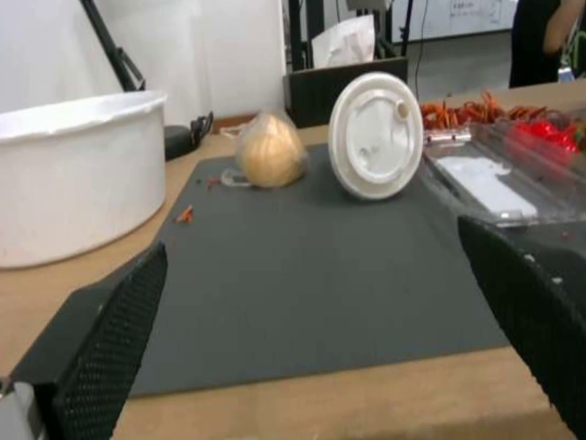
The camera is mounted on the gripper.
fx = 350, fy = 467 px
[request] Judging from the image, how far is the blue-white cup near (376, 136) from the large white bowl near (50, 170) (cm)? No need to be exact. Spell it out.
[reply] twenty-eight centimetres
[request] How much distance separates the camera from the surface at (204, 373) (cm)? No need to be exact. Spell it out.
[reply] nineteen centimetres
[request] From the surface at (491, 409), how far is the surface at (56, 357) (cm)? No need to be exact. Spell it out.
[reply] sixteen centimetres
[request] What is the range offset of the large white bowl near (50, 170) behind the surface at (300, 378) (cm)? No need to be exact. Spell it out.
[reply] ten centimetres
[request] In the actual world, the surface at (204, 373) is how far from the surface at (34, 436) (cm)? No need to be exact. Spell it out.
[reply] thirteen centimetres
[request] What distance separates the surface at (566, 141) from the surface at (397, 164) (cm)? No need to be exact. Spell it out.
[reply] seventeen centimetres
